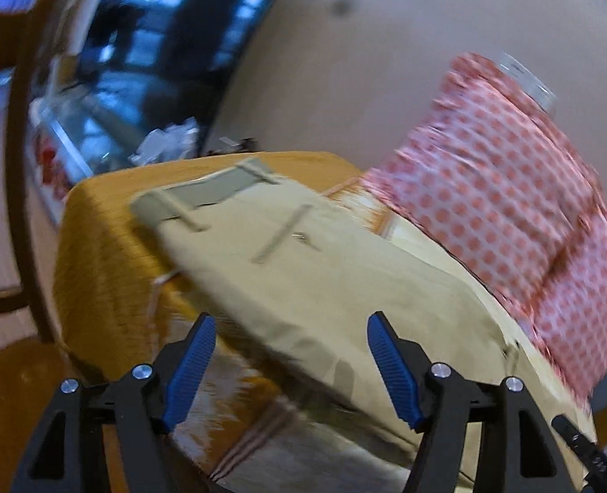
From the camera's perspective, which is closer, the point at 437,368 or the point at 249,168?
the point at 437,368

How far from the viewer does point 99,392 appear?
0.191 ft

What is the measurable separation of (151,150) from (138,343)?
550mm

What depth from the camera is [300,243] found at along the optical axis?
220mm

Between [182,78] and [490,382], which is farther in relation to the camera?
[182,78]

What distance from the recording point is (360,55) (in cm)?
56.8

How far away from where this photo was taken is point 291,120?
70.1 cm

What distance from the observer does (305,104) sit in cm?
67.0

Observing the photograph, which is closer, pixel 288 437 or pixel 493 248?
pixel 288 437

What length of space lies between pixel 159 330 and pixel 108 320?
0.103m

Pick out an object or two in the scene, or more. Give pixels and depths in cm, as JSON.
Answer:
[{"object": "yellow cover", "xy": [94, 248], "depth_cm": 17.2}, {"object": "khaki pants", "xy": [338, 279], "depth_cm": 20.8}]

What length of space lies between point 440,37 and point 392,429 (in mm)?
775

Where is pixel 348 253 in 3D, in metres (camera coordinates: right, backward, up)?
(0.041, -0.246, -0.006)

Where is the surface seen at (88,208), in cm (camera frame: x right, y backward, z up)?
(-16.6, -16.2, 3.1)

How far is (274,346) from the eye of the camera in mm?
130

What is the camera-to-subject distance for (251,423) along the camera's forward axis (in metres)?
0.140

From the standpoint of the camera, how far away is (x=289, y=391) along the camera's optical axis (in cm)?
13.1

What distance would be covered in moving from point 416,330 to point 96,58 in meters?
1.379
